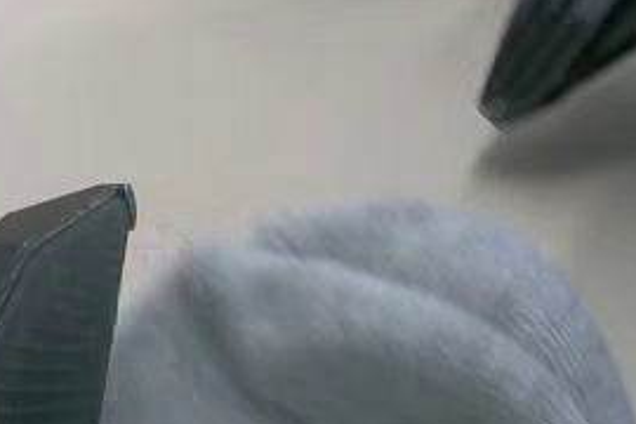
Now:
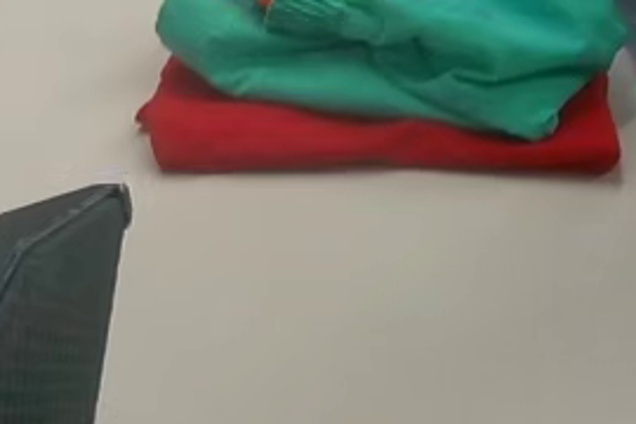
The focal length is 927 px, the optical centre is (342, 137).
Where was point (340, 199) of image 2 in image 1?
out of view
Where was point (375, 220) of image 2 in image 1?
out of view
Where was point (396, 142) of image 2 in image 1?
out of view
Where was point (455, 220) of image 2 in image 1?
[334, 5]
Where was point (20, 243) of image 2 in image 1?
on the gripper
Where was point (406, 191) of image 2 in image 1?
out of view
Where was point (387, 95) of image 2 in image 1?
out of view
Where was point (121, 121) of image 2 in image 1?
out of view
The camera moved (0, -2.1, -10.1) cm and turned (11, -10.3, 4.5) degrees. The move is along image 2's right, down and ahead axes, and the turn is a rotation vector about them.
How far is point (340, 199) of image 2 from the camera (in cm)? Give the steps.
Same point in image 1: out of view, so can't triangulate
Depth by eye ≈ 39.3 cm
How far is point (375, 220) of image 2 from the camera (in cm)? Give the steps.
Same point in image 1: out of view, so can't triangulate
Depth by eye ≈ 37.8 cm
